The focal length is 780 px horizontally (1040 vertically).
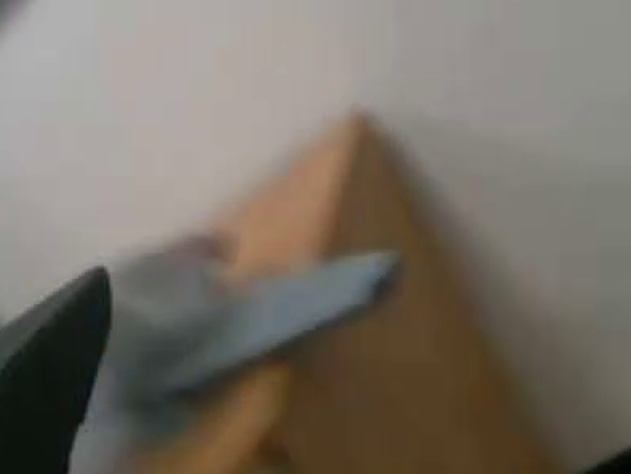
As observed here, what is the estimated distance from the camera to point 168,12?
709 mm

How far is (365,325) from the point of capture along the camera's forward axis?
55.4 cm

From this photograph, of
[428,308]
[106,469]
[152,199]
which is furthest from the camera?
[152,199]

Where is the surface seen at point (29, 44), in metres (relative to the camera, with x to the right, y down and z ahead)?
(-0.269, -0.137, 0.750)

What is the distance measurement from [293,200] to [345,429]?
7.88 inches

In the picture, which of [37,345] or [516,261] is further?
[516,261]

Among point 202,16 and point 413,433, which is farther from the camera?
point 202,16

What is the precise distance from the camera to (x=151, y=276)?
0.482 m

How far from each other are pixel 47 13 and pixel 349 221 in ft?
1.129

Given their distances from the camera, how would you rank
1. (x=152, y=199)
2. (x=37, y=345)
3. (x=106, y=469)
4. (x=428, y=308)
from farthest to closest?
1. (x=152, y=199)
2. (x=428, y=308)
3. (x=106, y=469)
4. (x=37, y=345)

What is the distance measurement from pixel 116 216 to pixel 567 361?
467 millimetres

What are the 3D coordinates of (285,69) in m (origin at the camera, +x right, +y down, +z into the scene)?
(-0.025, -0.114, 0.706)

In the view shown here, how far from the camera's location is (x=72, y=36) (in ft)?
2.419

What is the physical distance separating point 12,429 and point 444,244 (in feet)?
2.181

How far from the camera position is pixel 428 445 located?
57.4 centimetres

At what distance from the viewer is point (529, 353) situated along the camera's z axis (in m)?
0.770

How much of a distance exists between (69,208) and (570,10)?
1.678ft

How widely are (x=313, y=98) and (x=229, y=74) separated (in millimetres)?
79

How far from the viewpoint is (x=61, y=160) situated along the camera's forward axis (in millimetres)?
792

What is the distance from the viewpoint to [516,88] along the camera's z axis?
66.9 cm

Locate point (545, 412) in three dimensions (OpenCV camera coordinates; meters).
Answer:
(0.238, 0.136, 0.794)

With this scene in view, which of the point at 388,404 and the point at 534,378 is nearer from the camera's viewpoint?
the point at 388,404

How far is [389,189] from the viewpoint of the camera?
2.249 ft
